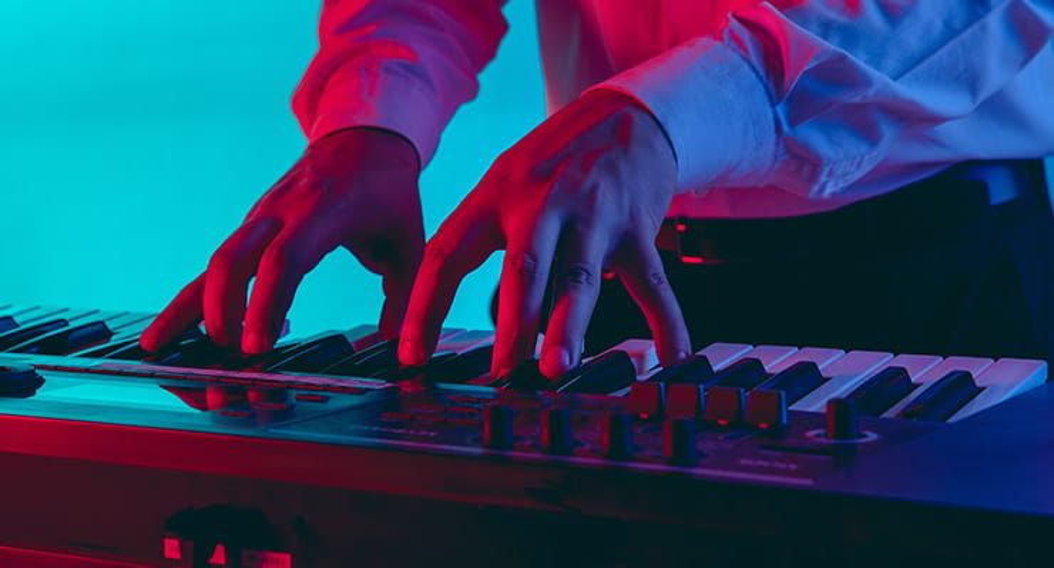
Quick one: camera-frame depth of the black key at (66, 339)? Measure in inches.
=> Somewhere near 47.9 in.
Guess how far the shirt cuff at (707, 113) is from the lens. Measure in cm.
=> It's 117.4 cm away.
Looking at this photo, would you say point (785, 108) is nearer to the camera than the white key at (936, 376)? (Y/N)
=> N
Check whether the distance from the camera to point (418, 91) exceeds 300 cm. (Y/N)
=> N
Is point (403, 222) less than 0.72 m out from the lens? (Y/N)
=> N
